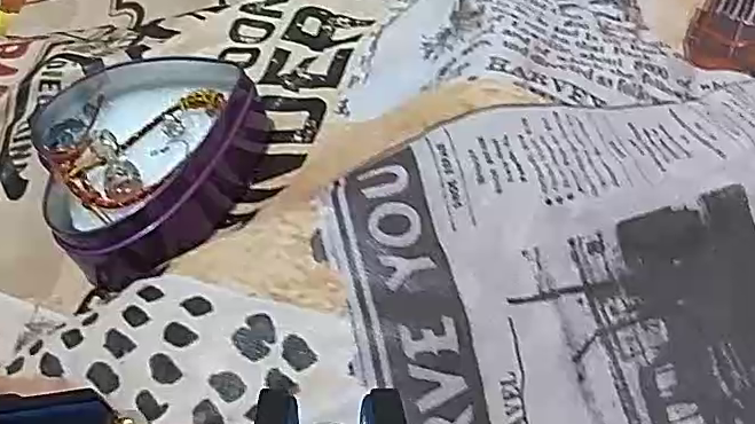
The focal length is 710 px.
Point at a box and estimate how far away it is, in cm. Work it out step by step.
Location: (156, 159)
Opposite edges: (43, 218), (257, 93)
Apparent size = √((257 - 43)² + (218 - 93)²) = 248 px
True size ≈ 9.9 cm
Distance from the camera = focal length · true size / apparent size = 710 · 9.9 / 248 = 28.3 cm
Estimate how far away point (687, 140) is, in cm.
23.4
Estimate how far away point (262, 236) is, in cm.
22.3
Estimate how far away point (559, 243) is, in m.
0.210
